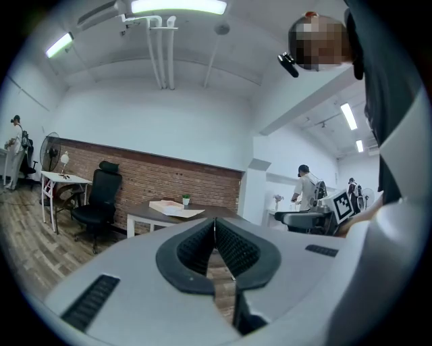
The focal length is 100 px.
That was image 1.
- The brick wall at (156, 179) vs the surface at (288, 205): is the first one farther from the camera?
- No.
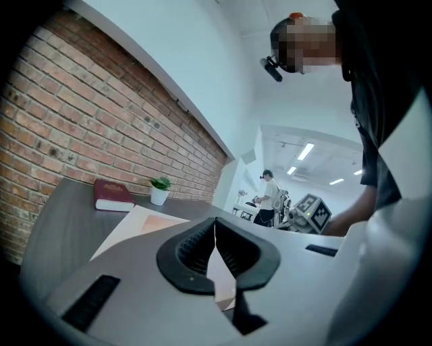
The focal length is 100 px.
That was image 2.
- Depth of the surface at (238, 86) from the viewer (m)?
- About 1.05 metres.
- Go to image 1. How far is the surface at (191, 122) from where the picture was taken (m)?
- That's 1.66 metres.
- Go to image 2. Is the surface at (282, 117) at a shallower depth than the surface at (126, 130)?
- No.
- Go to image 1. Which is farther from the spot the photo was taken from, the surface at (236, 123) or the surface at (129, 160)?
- The surface at (236, 123), it's more distant.
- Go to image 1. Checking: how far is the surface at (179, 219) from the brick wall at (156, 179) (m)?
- Somewhere around 0.98 metres.
